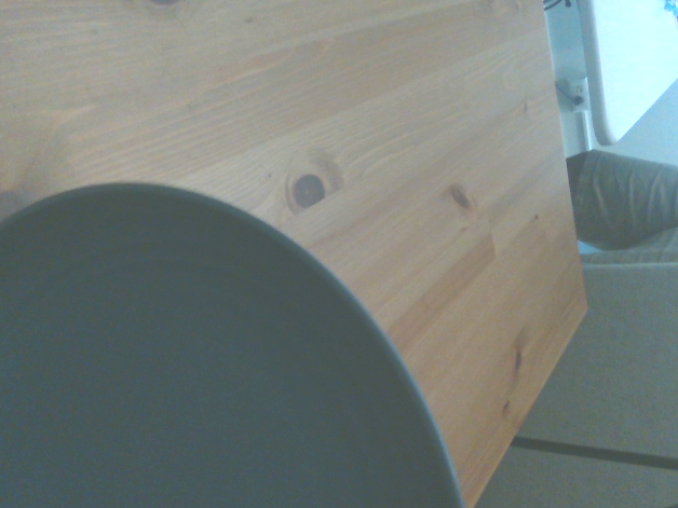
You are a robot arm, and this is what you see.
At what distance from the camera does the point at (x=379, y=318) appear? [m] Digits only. 0.47
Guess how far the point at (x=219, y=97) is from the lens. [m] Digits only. 0.35
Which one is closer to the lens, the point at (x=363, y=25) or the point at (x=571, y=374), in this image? point at (x=363, y=25)
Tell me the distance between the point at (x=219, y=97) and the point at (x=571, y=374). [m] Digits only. 0.95
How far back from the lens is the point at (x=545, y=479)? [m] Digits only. 0.98
